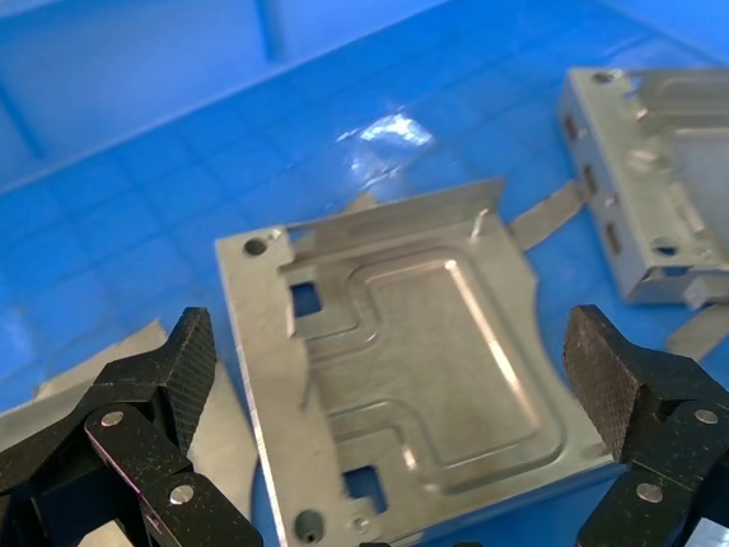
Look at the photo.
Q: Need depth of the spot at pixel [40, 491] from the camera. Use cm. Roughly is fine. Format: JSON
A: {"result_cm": 9}
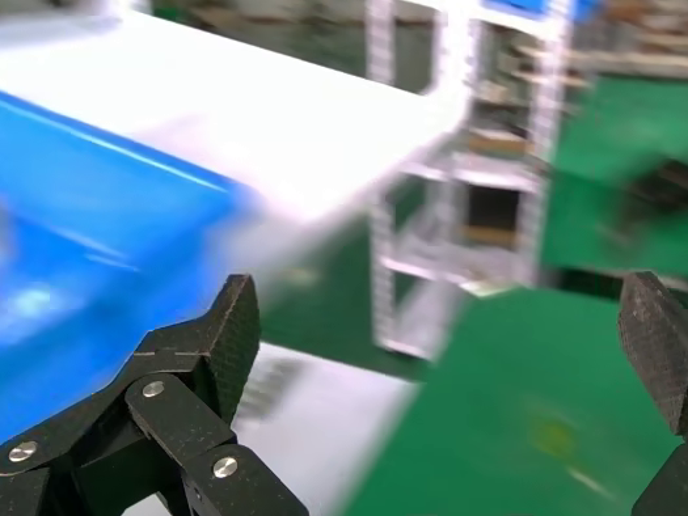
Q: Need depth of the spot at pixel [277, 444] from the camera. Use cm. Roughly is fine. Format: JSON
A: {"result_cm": 70}
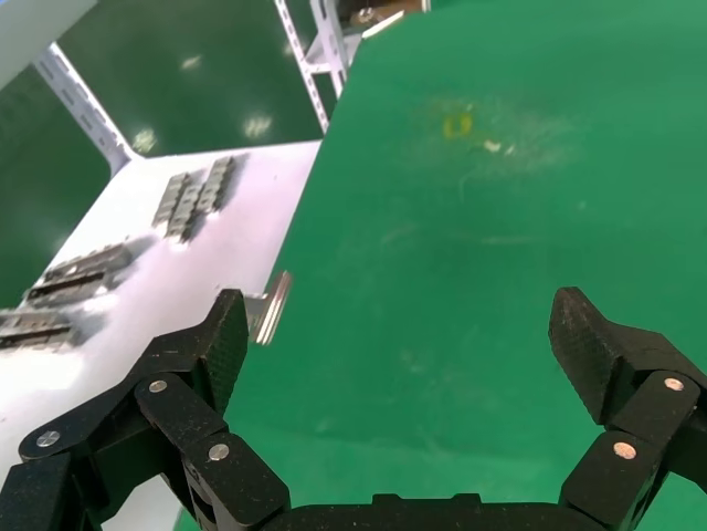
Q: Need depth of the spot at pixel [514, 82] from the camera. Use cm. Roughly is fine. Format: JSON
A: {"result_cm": 57}
